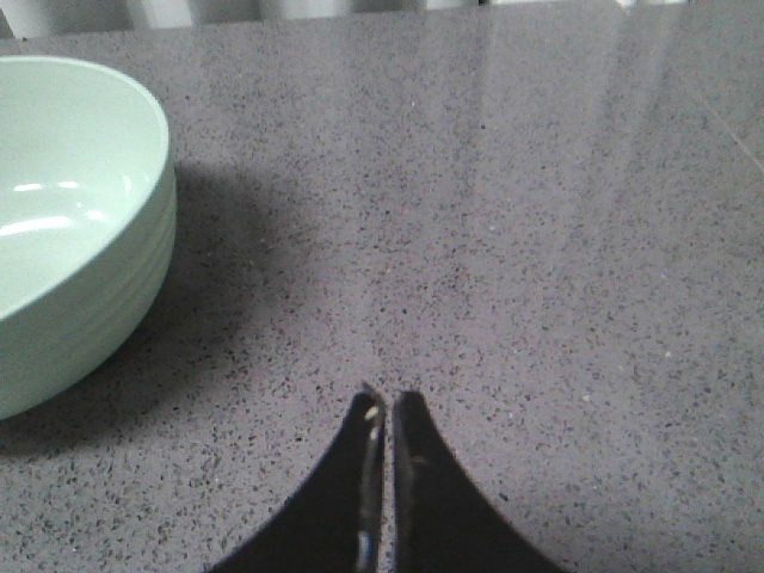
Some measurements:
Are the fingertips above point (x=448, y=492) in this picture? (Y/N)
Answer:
Y
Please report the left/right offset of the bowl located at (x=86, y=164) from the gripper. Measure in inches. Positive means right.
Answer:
-6.5
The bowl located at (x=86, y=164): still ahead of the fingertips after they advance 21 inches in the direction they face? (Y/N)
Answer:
N
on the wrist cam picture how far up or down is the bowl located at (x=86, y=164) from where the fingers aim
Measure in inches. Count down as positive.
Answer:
-0.5
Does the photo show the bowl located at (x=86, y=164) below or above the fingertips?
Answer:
above
